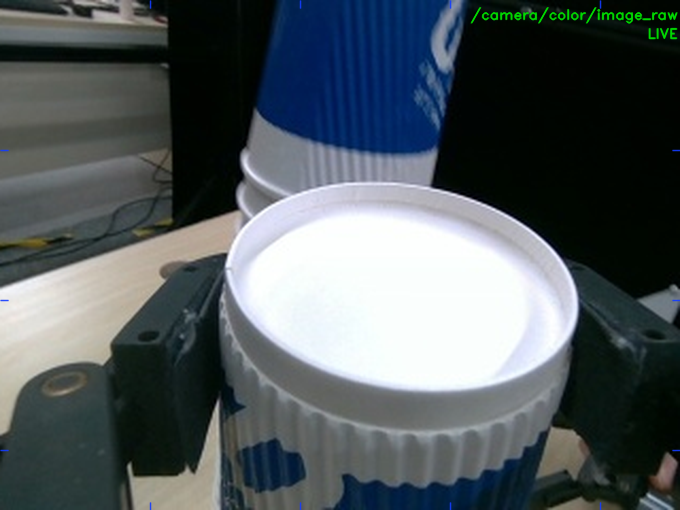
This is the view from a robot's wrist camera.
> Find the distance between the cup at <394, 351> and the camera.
0.070m
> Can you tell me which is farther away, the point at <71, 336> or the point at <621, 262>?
The point at <621, 262>
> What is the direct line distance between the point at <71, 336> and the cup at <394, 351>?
0.465m
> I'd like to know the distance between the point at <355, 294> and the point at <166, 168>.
2.377m
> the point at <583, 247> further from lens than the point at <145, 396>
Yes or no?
Yes
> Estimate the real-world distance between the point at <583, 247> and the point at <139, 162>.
1.876m
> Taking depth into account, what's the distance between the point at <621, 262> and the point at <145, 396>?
1.236m
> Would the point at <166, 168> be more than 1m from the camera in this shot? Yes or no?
Yes
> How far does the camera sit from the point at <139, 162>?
2.132m
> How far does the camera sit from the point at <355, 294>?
0.079m
